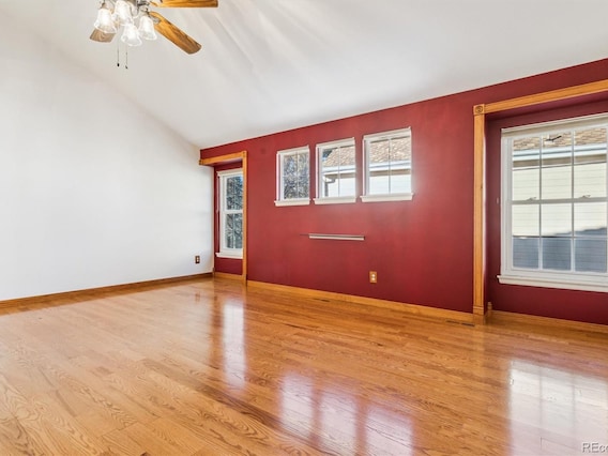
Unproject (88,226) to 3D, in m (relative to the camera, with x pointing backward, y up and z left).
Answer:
(-4.57, 0.02, 2.96)

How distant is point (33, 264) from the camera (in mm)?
4126

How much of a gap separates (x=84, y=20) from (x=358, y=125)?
3.30 meters

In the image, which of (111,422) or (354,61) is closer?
(111,422)

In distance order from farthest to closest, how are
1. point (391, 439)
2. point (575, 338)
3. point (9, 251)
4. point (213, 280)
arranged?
point (213, 280)
point (9, 251)
point (575, 338)
point (391, 439)

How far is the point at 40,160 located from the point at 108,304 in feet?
6.60

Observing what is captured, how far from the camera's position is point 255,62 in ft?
11.6

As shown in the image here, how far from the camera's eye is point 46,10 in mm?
3687

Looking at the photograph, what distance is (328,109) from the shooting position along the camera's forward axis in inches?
159

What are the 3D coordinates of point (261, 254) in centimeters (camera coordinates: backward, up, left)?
(-513, -41, 65)

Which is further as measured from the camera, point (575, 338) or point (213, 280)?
point (213, 280)

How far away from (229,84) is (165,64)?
0.80 meters

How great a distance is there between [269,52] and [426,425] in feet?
11.1

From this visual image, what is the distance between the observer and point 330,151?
4.43 meters

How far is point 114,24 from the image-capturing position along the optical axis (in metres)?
2.28

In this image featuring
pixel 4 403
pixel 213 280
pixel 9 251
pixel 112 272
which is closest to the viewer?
pixel 4 403

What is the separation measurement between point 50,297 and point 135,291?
962mm

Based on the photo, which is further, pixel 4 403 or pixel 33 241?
pixel 33 241

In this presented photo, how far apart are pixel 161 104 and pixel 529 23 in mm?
4518

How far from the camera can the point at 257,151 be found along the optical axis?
17.0 feet

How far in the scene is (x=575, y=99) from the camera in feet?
9.19

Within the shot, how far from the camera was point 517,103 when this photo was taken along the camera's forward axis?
118 inches

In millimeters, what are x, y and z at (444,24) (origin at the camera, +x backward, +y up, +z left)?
(-2576, 1601, -1106)
